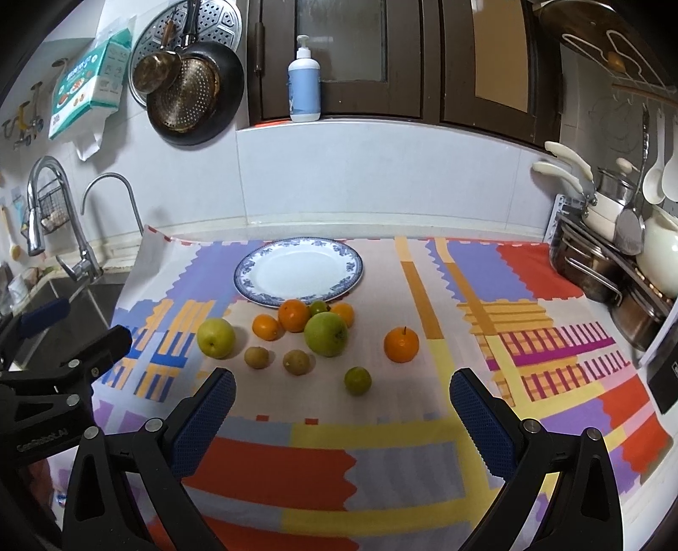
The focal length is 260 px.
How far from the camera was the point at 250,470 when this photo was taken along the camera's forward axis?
0.184m

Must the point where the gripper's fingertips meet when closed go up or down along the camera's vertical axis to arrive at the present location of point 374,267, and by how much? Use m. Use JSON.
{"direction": "up", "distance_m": 0.079}

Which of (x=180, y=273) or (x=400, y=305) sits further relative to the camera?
(x=180, y=273)

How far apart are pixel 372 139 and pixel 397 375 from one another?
40.1 cm

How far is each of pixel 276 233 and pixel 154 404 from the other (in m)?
0.399

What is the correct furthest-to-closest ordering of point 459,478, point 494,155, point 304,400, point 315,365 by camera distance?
point 494,155 → point 315,365 → point 304,400 → point 459,478

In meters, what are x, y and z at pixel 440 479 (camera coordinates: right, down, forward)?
(0.087, 0.167, 0.176)

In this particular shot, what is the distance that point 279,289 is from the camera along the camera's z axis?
1.311ft

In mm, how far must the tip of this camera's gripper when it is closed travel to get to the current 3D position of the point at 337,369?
162

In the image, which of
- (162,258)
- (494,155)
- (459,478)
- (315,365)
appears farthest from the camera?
(162,258)

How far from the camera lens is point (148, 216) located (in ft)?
1.623

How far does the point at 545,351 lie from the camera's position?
0.933 ft

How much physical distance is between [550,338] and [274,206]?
55.6 cm

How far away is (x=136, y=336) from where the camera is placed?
308 mm

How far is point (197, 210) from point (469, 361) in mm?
589

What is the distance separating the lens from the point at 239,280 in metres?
0.403

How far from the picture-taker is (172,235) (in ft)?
1.693

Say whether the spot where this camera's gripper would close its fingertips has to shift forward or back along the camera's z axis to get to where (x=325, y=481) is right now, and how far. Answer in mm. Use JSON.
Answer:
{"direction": "forward", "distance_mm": 52}

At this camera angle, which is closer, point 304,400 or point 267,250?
point 304,400

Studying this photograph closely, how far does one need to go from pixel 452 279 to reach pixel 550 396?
0.258m

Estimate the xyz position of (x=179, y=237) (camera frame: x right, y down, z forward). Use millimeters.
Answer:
(-385, -126, 518)

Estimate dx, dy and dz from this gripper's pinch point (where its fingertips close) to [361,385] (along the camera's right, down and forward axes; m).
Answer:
(0.017, 0.056, 0.118)

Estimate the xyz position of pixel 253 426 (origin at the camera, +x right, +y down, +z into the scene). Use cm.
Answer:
(-8.8, 13.3, 22.2)

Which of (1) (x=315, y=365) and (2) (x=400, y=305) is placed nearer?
(1) (x=315, y=365)

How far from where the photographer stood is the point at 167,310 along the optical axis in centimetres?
36.0

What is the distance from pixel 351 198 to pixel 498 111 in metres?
0.412

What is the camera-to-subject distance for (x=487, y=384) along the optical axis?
0.255 m
